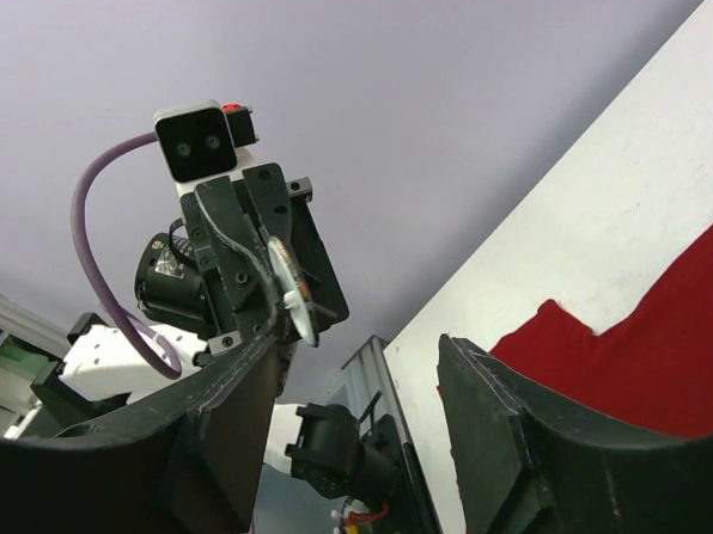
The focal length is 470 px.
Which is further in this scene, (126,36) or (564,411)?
(126,36)

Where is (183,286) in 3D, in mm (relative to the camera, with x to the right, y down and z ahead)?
(-122, 14, 332)

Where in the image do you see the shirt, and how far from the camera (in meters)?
(662,343), 0.409 meters

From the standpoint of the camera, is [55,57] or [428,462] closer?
[428,462]

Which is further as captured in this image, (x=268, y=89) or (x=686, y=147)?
(x=268, y=89)

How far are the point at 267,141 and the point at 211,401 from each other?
0.63 metres

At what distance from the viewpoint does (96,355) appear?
45.5cm

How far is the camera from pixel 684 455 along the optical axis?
0.04m

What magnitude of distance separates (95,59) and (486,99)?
53.1 cm

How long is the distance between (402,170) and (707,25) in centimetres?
43.4

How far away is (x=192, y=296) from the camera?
0.33 metres

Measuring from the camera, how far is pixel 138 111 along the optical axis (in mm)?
636

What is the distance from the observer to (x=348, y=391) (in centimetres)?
78.9

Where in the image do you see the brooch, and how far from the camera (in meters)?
[293, 292], 0.182 meters

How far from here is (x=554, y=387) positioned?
18.51 inches

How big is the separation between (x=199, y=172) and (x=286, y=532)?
613 millimetres

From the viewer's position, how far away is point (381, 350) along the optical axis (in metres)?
0.79

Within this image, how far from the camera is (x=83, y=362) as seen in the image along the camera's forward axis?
45.5 cm

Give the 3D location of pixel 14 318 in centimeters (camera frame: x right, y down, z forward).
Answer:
(-53.0, 8.0, 72.6)
